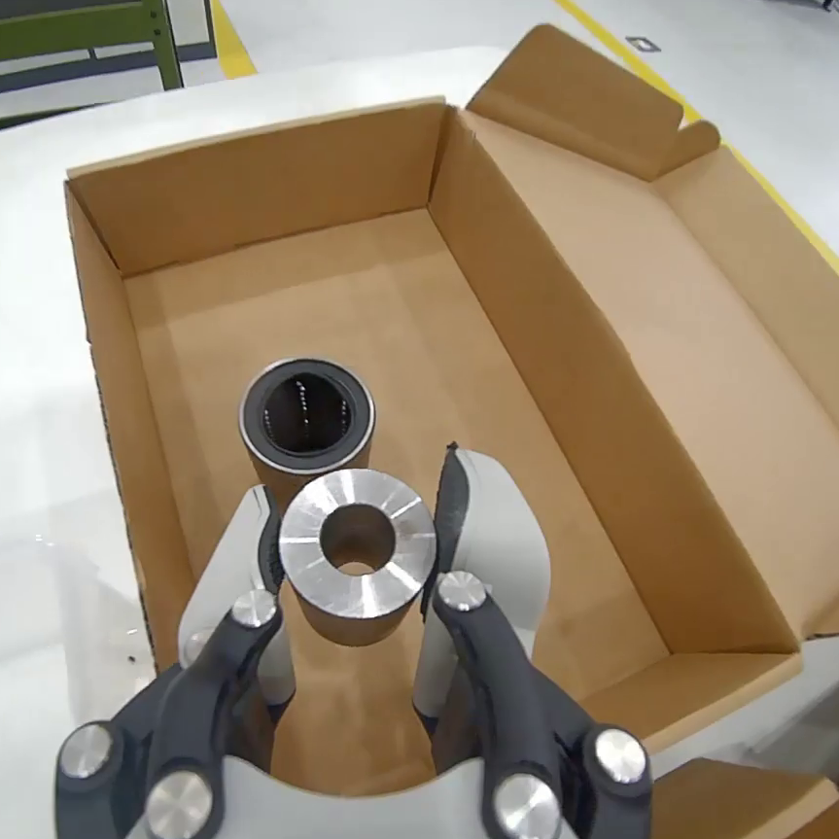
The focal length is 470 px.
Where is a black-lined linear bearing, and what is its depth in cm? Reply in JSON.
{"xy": [304, 422], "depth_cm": 19.2}
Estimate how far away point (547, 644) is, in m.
0.213
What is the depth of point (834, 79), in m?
1.479
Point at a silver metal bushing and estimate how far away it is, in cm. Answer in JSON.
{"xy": [356, 592], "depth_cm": 10.4}
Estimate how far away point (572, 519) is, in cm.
23.3
